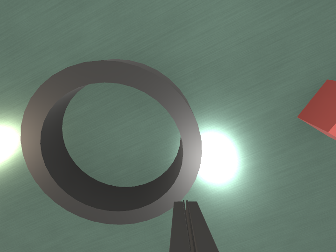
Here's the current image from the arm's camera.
Question: From this vantage point, how far off is the point at (x=55, y=56)?
Answer: 4.6 in

Question: how far away is the point at (x=303, y=146) from the camera in this shot
Answer: 5.4 in

Question: 5.2 in — is the point at (x=9, y=248) closer than that to the camera?
Answer: No

Question: Need the closer of the point at (x=244, y=128) and the point at (x=263, y=0) to the camera.
Answer: The point at (x=263, y=0)

